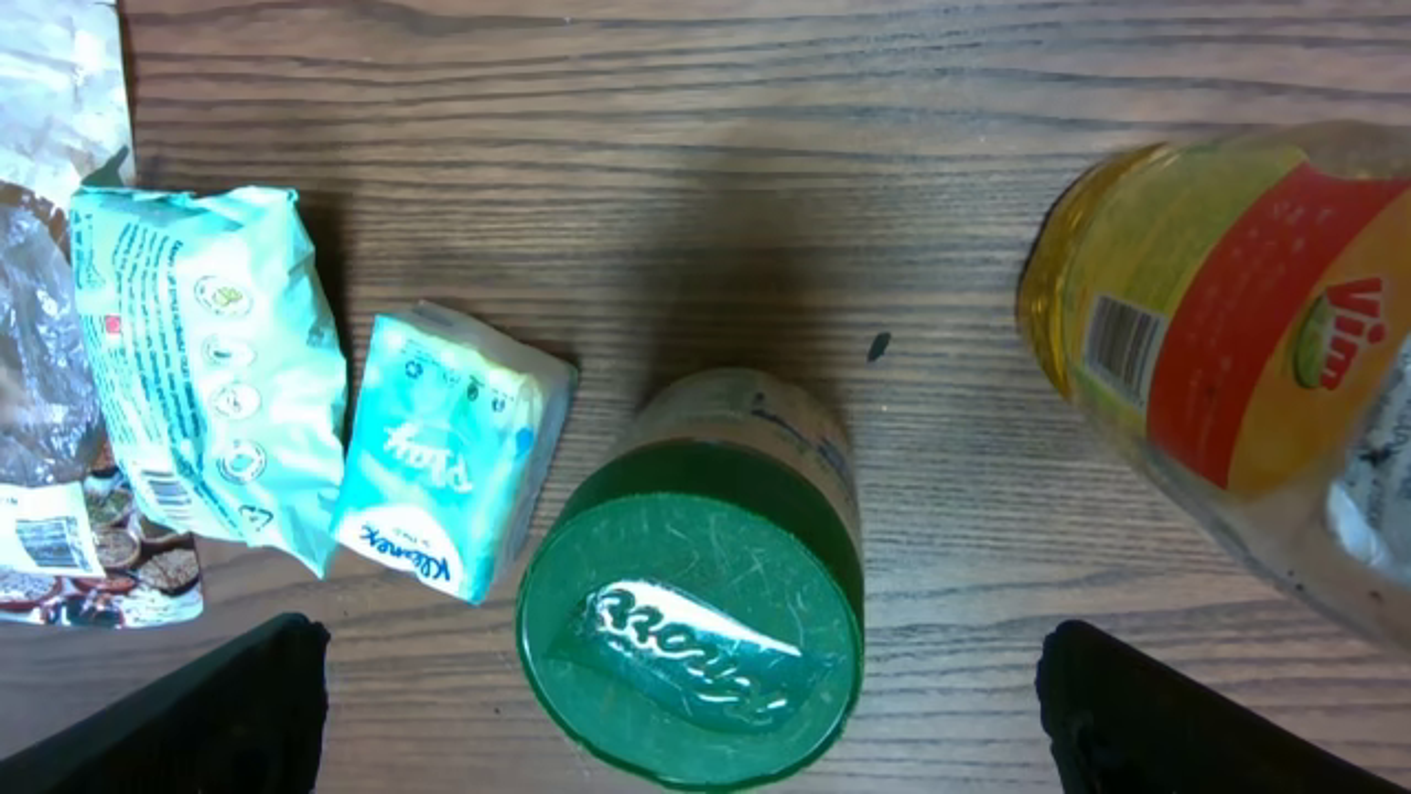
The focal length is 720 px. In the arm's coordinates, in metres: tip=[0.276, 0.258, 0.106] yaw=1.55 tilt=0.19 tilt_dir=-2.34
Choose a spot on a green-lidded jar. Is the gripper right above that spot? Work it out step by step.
Green-lidded jar: at (688, 607)
Spot straight below the gripper: (722, 551)
Offset right in the picture ≈ -0.006 m
Offset up in the picture ≈ -0.011 m
Picture right, in the arm's axes = (cos(yaw), sin(yaw)) = (cos(1.55), sin(1.55)) = (0.021, 1.000)
Picture up, in the arm's axes = (-sin(yaw), cos(yaw)) = (-1.000, 0.021)
Move = offset right × picture right + offset up × picture up = -0.006 × (0.021, 1.000) + (-0.011) × (-1.000, 0.021) = (0.011, -0.006) m
New position = tip + move = (0.276, 0.258) + (0.011, -0.006) = (0.287, 0.252) m
Length of the move = √(0.011² + (-0.006)²) = 0.013 m
Lined up (within 0.02 m)? 0.013 < 0.02, so yes
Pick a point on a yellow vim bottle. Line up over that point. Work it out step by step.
Yellow vim bottle: at (1235, 331)
Spot straight below the gripper: (722, 551)
Offset right in the picture ≈ 0.068 m
Offset up in the picture ≈ 0.041 m
Picture right, in the arm's axes = (cos(yaw), sin(yaw)) = (cos(1.55), sin(1.55)) = (0.021, 1.000)
Picture up, in the arm's axes = (-sin(yaw), cos(yaw)) = (-1.000, 0.021)
Move = offset right × picture right + offset up × picture up = 0.068 × (0.021, 1.000) + 0.041 × (-1.000, 0.021) = (-0.040, 0.069) m
New position = tip + move = (0.276, 0.258) + (-0.040, 0.069) = (0.236, 0.327) m
Length of the move = √((-0.040)² + 0.069²) = 0.080 m
Lined up before moving (within 0.02 m)? 0.080 ≥ 0.02, so no
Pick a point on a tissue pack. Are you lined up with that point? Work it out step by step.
Tissue pack: at (453, 451)
Spot straight below the gripper: (722, 551)
Offset right in the picture ≈ -0.081 m
Offset up in the picture ≈ -0.011 m, ignoring height (the point only appears above the landing spot because of the viewpoint)
Picture right, in the arm's axes = (cos(yaw), sin(yaw)) = (cos(1.55), sin(1.55)) = (0.021, 1.000)
Picture up, in the arm's axes = (-sin(yaw), cos(yaw)) = (-1.000, 0.021)
Move = offset right × picture right + offset up × picture up = -0.081 × (0.021, 1.000) + (-0.011) × (-1.000, 0.021) = (0.009, -0.081) m
New position = tip + move = (0.276, 0.258) + (0.009, -0.081) = (0.285, 0.177) m
Length of the move = √(0.009² + (-0.081)²) = 0.081 m
Lined up (within 0.02 m)? 0.081 ≥ 0.02, so no
